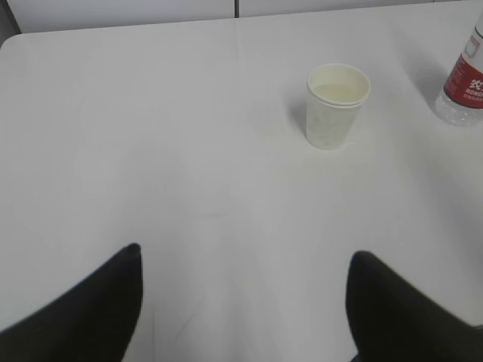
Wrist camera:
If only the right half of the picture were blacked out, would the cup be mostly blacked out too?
yes
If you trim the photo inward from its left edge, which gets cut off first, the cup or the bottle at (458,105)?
the cup
